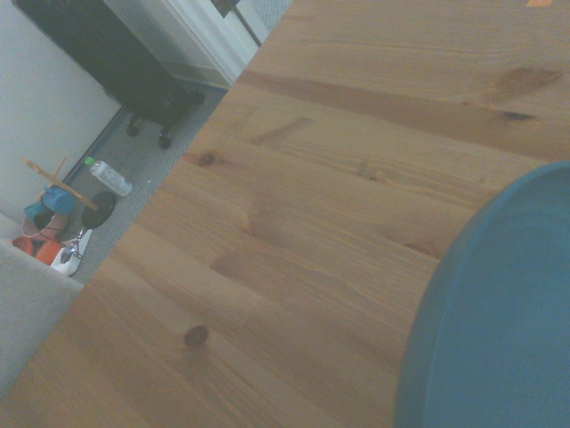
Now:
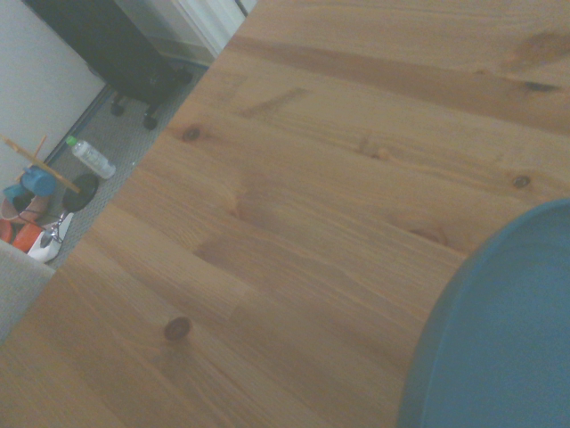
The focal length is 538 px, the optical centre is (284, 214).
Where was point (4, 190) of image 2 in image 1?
[25, 209]
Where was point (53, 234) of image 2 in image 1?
[73, 250]
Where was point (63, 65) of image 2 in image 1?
[81, 89]
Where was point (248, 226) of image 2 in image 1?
[259, 243]
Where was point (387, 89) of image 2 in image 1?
[383, 118]
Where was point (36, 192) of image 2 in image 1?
[56, 210]
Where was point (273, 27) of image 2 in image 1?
[281, 60]
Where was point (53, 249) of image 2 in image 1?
[74, 264]
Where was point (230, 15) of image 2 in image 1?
[241, 42]
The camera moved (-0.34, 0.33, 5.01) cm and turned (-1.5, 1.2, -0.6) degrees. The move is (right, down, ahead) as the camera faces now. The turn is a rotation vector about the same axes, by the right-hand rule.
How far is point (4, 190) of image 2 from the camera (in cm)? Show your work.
Match in image 1: (25, 209)
Lens distortion: small
With the camera's turn undone = (25, 209) rotated by (1.5, -1.2, 0.6) degrees = (11, 192)
Shift in x = 11 - 4 = 7 px, too small to triangulate
Depth by eye ≈ 161.1 cm
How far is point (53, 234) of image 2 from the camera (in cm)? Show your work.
Match in image 1: (73, 250)
Lens distortion: small
With the camera's turn undone = (73, 250) rotated by (1.5, -1.2, 0.6) degrees = (60, 234)
Shift in x = 60 - 53 = 7 px, too small to triangulate
Depth by eye ≈ 151.4 cm
